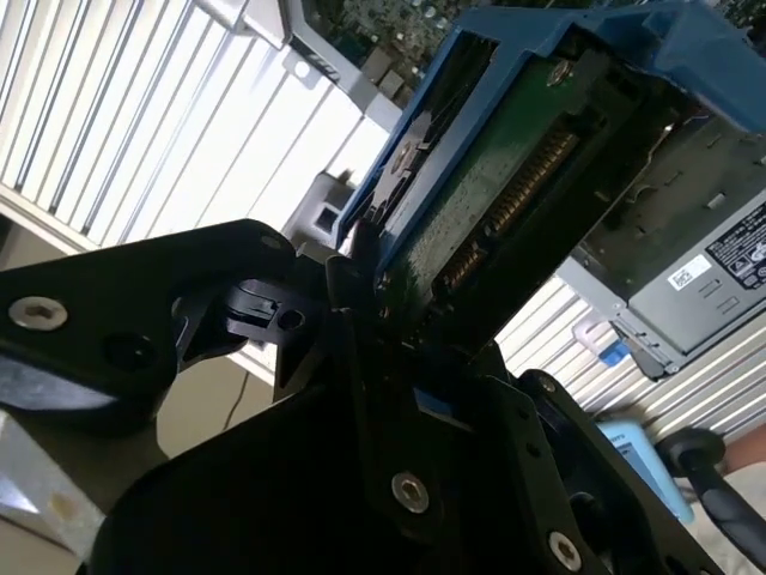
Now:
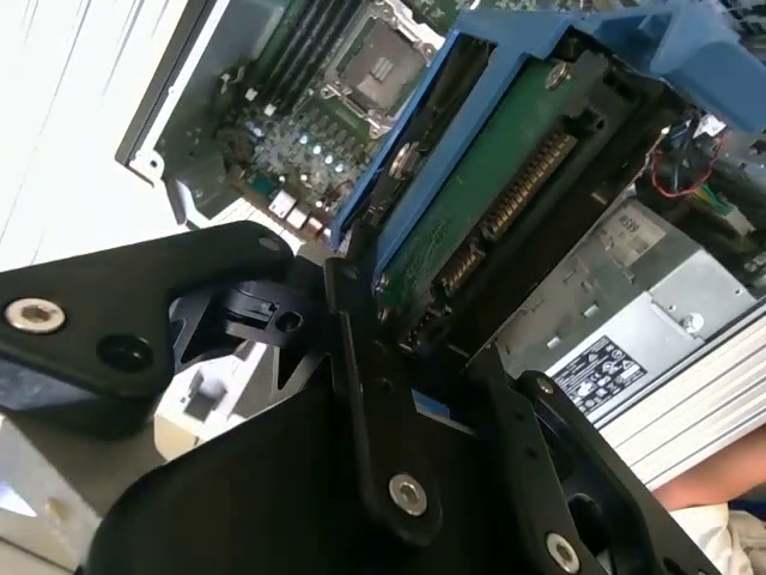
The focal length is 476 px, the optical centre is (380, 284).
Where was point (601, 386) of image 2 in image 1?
out of view
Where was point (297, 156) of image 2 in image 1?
[391, 12]
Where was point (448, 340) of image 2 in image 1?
moved
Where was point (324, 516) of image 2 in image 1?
on the gripper
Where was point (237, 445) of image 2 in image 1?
on the gripper
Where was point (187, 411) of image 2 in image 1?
hidden
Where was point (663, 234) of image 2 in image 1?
out of view
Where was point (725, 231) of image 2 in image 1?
out of view
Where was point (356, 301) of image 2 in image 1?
on the gripper
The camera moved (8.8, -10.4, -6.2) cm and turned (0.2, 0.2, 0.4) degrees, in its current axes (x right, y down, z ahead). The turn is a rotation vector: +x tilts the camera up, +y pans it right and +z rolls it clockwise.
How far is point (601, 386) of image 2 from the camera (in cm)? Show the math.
Match in image 1: out of view, so can't triangulate
Depth ≈ 36.9 cm
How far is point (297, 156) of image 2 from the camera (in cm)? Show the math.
Match in image 1: (391, 12)
Lens distortion: small
Corrected for the turn = (391, 12) rotated by (-0.2, -0.2, -0.4) degrees = (387, 14)
Parallax in y = 14 − 156 = -142 px
Pixels from centre = 14 − 284 = -270 px
Depth = (focal length × move down − pixels from centre × move ahead) / parallax = (476 × (-10.4) − (-270) × (-6.2)) / (-142) = (-4950.4 − 1674) / (-142) = -6624.4 / (-142) = 46.7 cm
